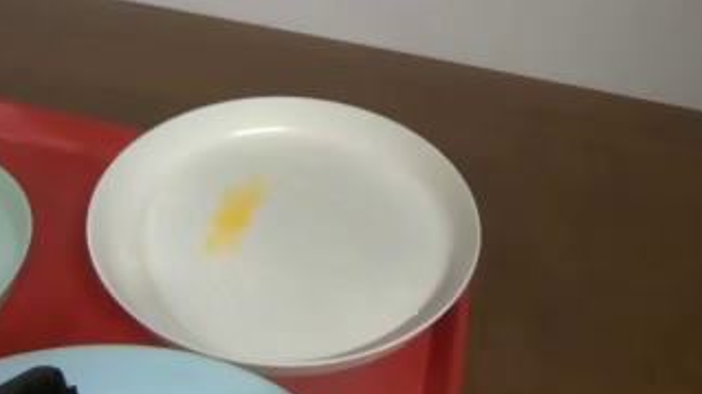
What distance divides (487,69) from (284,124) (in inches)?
10.07

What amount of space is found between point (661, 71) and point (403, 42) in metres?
0.224

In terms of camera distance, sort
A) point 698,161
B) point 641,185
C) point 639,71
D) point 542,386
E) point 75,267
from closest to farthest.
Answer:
point 542,386
point 75,267
point 641,185
point 698,161
point 639,71

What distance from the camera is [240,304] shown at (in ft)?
1.091

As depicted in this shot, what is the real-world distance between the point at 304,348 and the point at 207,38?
34.6cm

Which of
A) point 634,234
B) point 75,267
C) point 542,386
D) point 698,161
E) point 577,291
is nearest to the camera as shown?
point 542,386

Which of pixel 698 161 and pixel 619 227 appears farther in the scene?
pixel 698 161

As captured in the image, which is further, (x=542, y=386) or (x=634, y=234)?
(x=634, y=234)

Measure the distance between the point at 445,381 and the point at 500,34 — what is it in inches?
14.80

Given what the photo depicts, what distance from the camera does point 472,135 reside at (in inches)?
19.97

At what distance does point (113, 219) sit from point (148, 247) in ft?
0.069

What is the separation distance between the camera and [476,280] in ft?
1.232

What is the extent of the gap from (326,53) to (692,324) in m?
0.355

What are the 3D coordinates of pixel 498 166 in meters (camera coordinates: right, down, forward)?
(0.100, -0.021, 0.476)

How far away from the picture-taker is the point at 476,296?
365mm

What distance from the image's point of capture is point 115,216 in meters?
0.350

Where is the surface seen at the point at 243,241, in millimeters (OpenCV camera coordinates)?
(-52, 21, 362)

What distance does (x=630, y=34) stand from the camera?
0.574 metres

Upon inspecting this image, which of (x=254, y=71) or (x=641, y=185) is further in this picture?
(x=254, y=71)

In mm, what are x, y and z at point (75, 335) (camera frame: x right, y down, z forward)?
(-114, 57, 313)

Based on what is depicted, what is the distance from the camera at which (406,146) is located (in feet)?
1.352

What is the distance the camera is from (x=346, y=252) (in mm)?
365

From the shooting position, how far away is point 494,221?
424 mm
